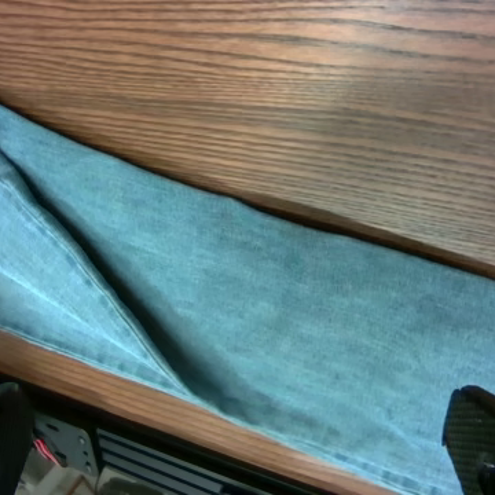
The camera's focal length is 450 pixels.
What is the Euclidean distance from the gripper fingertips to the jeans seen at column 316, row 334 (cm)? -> Around 20.0 cm
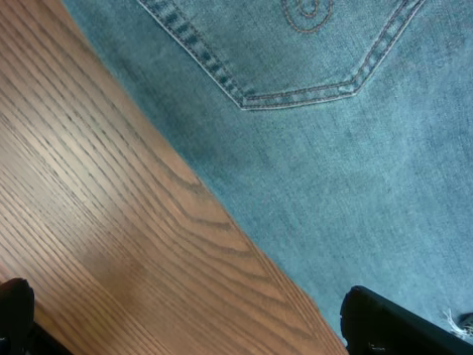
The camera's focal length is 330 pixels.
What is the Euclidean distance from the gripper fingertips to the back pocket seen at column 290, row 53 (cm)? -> Around 15.5 cm
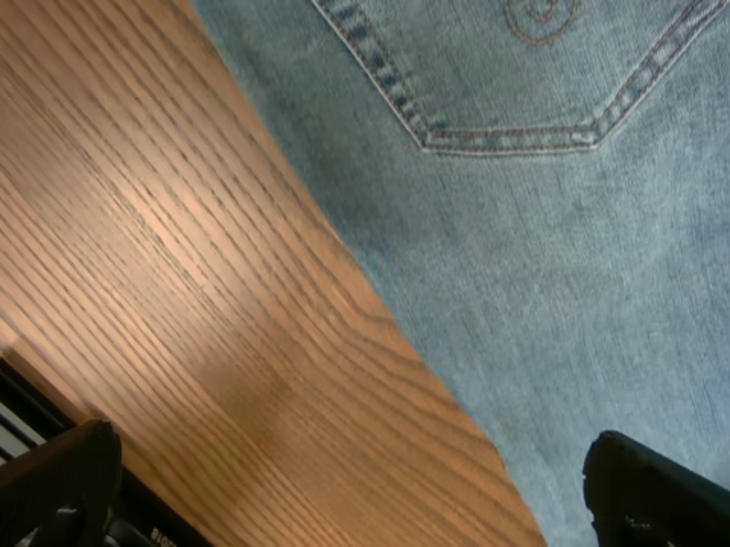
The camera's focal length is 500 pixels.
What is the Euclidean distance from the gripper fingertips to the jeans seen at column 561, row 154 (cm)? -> Around 15.7 cm
